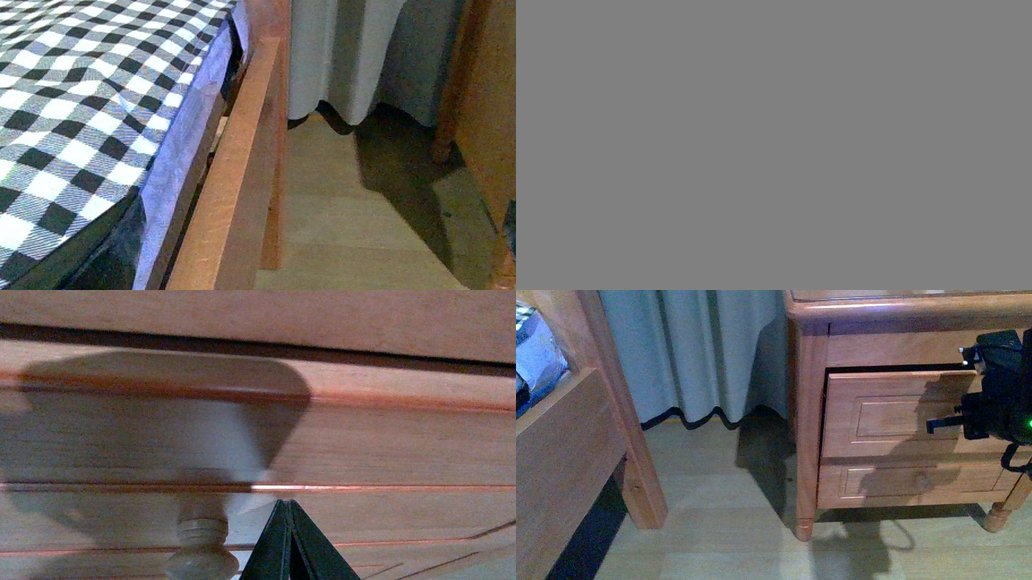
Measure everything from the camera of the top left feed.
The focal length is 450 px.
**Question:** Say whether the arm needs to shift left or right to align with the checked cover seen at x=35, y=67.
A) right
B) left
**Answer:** B) left

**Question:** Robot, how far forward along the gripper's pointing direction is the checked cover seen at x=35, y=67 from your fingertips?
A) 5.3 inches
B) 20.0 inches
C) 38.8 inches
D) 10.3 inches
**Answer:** A) 5.3 inches

